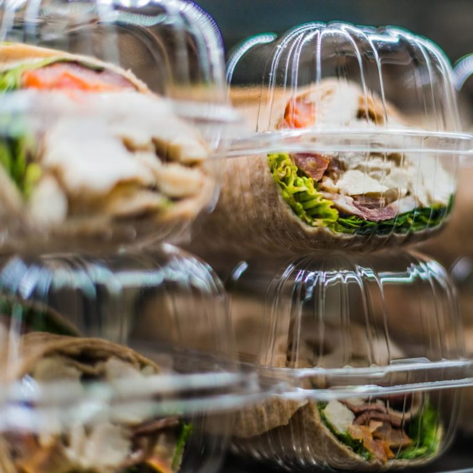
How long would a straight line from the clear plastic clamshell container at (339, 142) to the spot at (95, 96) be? 0.095 m.
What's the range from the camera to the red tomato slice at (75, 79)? 0.401 m.
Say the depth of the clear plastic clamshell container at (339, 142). 0.445 m.
